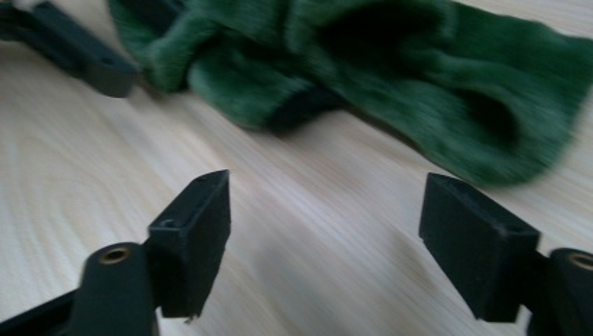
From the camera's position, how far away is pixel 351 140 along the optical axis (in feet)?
0.47

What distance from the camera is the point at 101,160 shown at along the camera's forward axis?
14.7cm

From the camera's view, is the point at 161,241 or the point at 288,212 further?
the point at 288,212

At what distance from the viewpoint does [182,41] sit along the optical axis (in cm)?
13.6

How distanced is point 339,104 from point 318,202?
0.05 metres

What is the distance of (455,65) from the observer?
125mm

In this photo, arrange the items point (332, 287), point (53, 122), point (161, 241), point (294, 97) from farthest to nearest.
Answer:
point (53, 122) → point (294, 97) → point (332, 287) → point (161, 241)

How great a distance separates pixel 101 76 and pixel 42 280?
0.09 metres

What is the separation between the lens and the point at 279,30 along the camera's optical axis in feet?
0.39

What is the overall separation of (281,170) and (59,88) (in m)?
0.15

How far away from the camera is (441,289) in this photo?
0.350 feet

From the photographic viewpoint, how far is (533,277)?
64mm

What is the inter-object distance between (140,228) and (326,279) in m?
0.08

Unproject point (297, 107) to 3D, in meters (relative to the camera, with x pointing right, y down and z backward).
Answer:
(0.000, -0.026, -0.131)

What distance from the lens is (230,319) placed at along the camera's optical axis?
10.6 cm

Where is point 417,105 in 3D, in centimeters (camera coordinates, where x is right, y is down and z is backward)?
(5.1, -2.6, -12.7)

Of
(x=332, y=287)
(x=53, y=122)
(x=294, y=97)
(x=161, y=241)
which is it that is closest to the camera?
(x=161, y=241)

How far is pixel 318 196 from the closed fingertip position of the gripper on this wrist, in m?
0.02

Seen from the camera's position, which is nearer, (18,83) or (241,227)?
(241,227)

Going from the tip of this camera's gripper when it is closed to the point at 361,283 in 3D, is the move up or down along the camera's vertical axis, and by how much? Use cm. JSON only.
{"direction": "down", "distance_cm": 3.5}

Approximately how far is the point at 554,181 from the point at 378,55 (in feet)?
0.30

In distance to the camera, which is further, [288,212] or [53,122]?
[53,122]

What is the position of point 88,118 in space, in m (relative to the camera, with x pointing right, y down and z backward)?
(-0.111, -0.027, -0.162)

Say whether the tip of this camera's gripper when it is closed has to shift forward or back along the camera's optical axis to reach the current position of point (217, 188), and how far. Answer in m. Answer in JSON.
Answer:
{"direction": "back", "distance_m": 0.032}

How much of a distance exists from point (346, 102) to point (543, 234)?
97 mm

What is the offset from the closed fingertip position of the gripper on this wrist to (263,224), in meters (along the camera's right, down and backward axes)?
(-0.022, 0.017, -0.011)

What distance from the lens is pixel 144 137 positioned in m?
0.15
